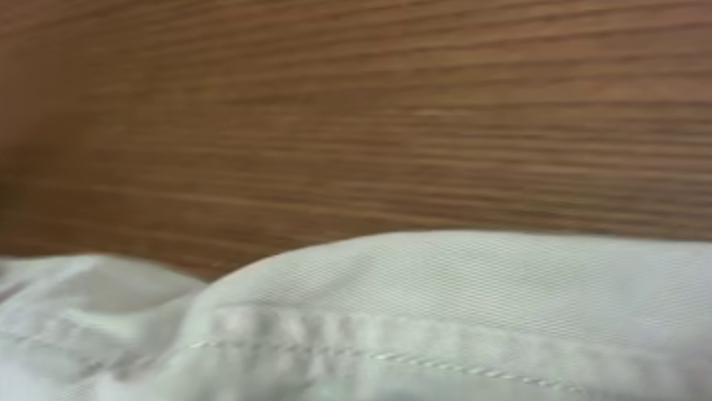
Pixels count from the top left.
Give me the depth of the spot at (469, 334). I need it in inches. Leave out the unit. 5.2
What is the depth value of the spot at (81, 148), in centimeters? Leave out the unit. 22.2
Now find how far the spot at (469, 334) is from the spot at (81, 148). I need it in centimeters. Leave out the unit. 15.9
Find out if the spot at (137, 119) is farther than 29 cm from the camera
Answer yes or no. no
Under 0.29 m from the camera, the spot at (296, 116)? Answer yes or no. yes
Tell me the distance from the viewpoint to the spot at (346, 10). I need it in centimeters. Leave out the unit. 20.8
